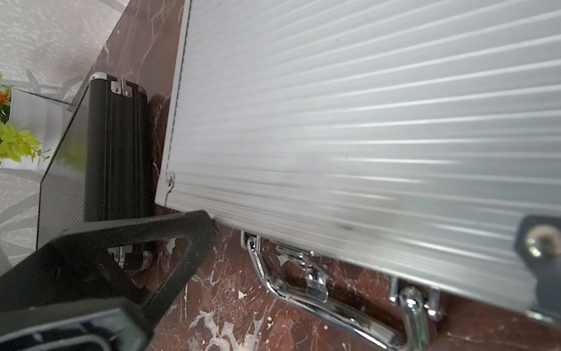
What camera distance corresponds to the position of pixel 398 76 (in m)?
0.13

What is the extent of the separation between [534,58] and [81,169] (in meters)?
0.38

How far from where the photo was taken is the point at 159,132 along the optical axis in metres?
0.38

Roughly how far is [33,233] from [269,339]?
780 mm

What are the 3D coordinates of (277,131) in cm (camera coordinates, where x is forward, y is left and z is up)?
(18.0, 0.2, 2.1)

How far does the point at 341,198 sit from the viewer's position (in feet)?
0.48

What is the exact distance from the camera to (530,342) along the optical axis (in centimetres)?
11.5

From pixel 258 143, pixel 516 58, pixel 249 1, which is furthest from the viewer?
pixel 249 1

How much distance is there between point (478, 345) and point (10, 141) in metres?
0.59

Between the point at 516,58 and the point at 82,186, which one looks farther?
the point at 82,186

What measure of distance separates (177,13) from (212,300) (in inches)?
11.67

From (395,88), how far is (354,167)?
3.3 cm

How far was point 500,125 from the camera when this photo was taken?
0.10m

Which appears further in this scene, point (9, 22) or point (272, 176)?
point (9, 22)

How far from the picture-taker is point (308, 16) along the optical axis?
17.2 centimetres

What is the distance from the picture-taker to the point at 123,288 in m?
0.17

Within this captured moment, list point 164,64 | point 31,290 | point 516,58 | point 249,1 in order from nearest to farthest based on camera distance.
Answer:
point 516,58 → point 31,290 → point 249,1 → point 164,64

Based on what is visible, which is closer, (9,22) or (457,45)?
(457,45)

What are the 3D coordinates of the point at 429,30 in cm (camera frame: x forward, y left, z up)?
(12.5, -5.4, 4.8)

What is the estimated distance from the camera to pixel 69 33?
630 millimetres

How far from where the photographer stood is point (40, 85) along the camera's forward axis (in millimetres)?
763

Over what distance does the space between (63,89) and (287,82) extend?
0.81 m

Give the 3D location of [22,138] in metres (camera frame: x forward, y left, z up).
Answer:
(0.473, 0.369, 0.048)
